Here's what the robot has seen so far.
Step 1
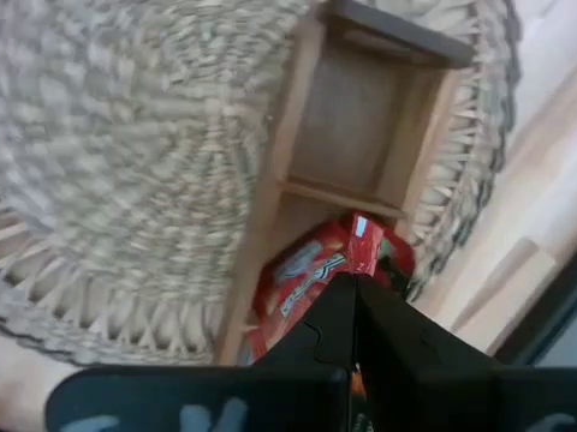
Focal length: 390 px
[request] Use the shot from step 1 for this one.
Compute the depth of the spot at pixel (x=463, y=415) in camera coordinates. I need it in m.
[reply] 0.041
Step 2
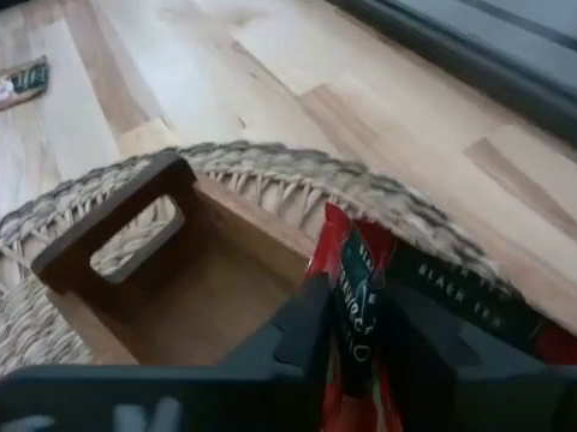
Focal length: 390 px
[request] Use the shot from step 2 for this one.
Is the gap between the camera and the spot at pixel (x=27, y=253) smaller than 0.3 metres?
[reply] yes
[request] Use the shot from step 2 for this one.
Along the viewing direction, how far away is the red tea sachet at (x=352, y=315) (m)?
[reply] 0.084
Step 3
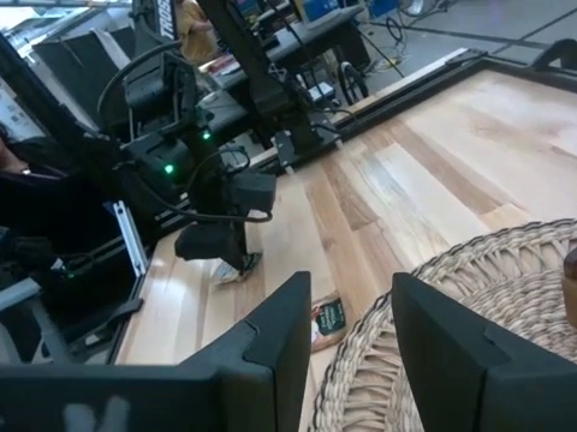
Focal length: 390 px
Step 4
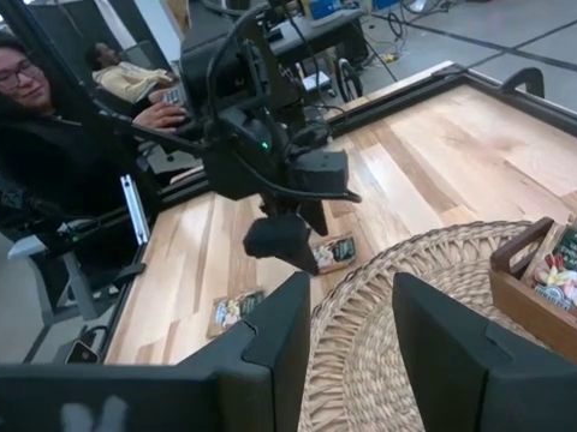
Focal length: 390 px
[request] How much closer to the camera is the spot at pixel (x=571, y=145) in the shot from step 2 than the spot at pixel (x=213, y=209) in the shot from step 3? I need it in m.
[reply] 0.272
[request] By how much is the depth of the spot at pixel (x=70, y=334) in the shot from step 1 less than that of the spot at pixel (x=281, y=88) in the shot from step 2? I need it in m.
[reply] 0.055
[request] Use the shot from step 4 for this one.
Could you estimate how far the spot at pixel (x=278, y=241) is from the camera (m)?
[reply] 0.395
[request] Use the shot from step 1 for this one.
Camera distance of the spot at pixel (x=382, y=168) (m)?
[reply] 0.229
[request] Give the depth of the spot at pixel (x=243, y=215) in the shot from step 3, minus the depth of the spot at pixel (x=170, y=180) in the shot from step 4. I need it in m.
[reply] -0.455
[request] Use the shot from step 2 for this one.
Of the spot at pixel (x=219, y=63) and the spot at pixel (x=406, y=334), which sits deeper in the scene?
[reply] spot at pixel (x=219, y=63)
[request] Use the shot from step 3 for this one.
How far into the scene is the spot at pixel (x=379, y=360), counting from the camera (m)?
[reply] 0.329
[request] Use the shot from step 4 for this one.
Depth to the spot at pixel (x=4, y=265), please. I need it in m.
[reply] 3.554
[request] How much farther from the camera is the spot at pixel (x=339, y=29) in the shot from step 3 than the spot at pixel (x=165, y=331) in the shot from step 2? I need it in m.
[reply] 0.911
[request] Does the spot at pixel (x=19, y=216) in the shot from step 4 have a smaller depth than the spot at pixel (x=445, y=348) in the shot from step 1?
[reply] no
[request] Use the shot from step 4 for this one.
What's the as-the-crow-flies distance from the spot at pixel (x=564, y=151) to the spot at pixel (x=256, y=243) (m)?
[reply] 0.431
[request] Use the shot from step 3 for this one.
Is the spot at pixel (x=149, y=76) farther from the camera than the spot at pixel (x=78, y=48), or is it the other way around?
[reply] spot at pixel (x=78, y=48)
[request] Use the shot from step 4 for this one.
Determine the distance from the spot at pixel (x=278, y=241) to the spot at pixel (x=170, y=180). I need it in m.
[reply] 0.636
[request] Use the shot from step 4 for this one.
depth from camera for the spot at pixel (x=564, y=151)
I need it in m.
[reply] 0.497
